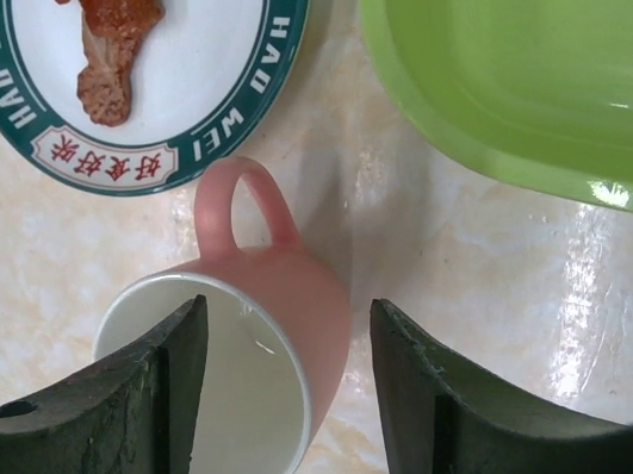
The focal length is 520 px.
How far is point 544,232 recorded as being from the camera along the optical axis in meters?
0.226

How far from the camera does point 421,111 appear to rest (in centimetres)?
15.6

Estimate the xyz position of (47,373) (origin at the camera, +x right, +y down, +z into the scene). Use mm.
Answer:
(-171, 86, 320)

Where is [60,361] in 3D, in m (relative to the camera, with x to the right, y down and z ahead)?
(-0.160, 0.078, 0.315)

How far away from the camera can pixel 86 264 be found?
0.976 feet

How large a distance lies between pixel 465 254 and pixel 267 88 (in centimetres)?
11.6

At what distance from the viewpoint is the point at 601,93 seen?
0.209 meters

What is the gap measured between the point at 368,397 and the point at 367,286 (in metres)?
0.058

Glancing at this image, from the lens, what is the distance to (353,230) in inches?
9.83

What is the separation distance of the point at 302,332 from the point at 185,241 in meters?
0.133

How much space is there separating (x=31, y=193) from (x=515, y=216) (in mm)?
267

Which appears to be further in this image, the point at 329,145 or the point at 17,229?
the point at 17,229

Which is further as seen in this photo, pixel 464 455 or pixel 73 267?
pixel 73 267

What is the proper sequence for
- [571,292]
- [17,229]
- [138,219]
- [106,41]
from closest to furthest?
[571,292] < [106,41] < [138,219] < [17,229]

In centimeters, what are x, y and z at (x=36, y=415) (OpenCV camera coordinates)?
(-3.7, 2.3, 6.6)

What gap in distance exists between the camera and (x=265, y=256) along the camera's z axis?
19.8 cm

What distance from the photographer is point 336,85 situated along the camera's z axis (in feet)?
0.789

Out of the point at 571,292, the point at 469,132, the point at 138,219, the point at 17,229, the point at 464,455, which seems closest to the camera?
the point at 464,455

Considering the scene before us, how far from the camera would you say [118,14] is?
0.236 metres

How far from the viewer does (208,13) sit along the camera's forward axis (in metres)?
0.246

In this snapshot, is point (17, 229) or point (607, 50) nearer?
point (607, 50)

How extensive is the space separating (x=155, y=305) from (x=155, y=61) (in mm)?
143
